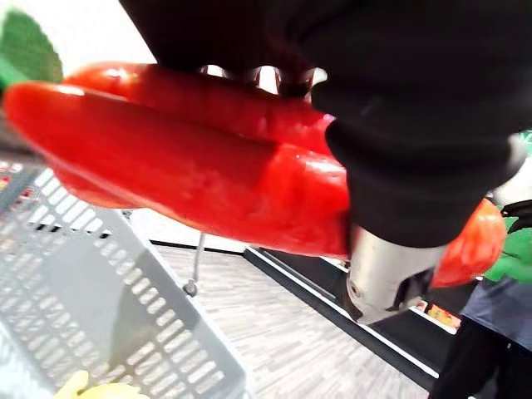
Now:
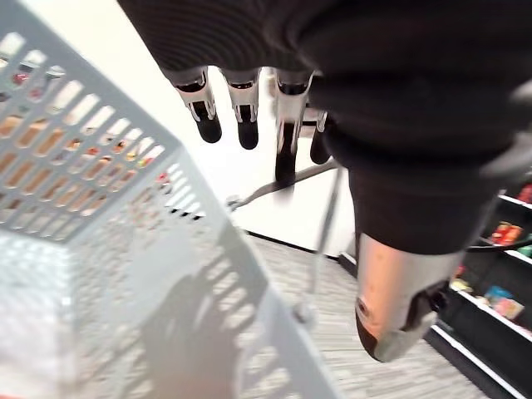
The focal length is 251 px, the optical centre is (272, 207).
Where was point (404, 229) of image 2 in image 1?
on the gripper
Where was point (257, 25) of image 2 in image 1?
on the gripper
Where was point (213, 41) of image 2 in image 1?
on the gripper
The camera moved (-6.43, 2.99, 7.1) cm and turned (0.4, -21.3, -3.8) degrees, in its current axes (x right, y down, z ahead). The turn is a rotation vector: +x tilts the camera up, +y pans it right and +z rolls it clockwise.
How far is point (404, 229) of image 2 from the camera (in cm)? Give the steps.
In image 1: it moves with the camera, so can't triangulate
Depth by eye ≈ 8.4 cm
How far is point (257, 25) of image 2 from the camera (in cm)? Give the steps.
In image 1: it moves with the camera, so can't triangulate
Depth by eye ≈ 6.5 cm
